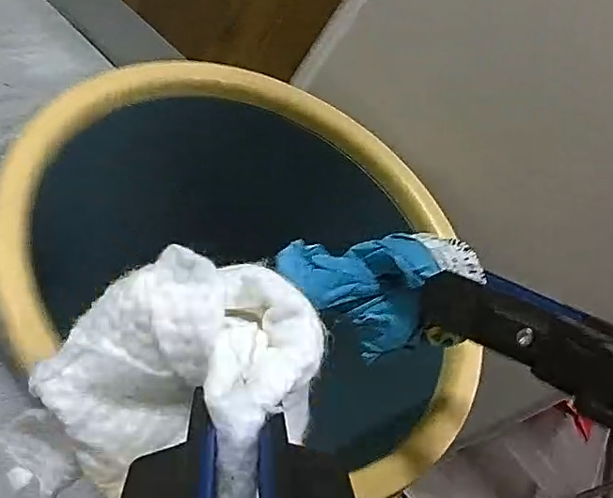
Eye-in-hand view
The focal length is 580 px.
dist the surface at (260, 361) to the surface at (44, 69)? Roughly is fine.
Approximately 63 cm.
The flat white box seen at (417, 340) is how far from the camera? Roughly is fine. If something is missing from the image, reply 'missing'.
missing
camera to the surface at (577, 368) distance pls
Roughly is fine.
Approximately 14 cm.
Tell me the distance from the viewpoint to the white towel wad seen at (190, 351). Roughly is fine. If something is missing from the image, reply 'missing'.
Approximately 13 cm.
